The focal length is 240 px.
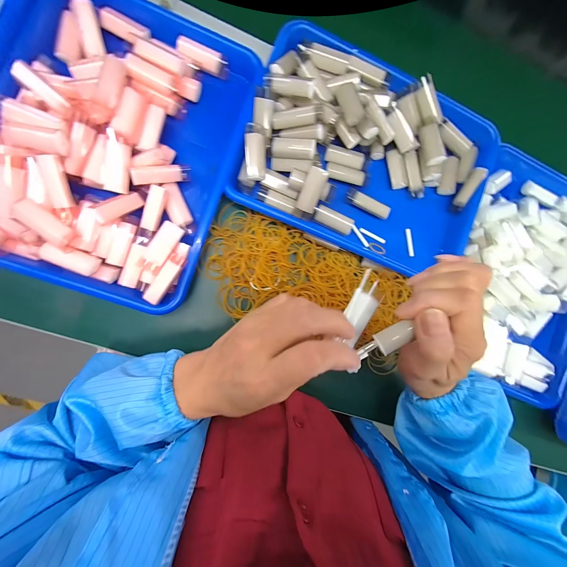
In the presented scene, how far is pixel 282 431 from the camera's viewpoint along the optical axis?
0.221 metres

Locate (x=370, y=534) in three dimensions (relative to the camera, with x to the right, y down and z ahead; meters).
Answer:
(0.060, 0.174, 0.169)

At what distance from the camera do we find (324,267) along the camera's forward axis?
319 millimetres

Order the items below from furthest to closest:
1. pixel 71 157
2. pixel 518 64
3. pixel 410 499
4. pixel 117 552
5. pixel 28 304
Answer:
pixel 518 64 → pixel 28 304 → pixel 71 157 → pixel 410 499 → pixel 117 552

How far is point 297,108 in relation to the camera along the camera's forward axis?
0.970 ft

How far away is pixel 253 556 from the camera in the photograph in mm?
138

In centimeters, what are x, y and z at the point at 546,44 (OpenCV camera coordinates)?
(51.5, -46.9, 47.9)

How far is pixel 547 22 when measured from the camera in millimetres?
450

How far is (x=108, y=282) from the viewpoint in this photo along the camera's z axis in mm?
276

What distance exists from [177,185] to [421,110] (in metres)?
0.330

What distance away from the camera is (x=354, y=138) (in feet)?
0.999

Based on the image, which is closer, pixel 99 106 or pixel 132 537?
pixel 132 537

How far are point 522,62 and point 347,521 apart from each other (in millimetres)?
847

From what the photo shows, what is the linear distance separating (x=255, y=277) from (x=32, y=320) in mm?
267

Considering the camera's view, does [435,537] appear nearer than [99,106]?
Yes

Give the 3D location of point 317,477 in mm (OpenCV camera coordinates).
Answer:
(28, 157, 198)

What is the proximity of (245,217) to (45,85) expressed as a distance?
8.89 inches

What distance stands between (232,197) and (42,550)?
30.1 centimetres

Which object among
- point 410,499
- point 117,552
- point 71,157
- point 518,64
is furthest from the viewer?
point 518,64

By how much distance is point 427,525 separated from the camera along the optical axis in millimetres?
172

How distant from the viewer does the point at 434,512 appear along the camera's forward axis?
18.4cm

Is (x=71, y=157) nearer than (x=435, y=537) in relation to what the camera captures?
No

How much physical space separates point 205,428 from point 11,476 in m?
0.136
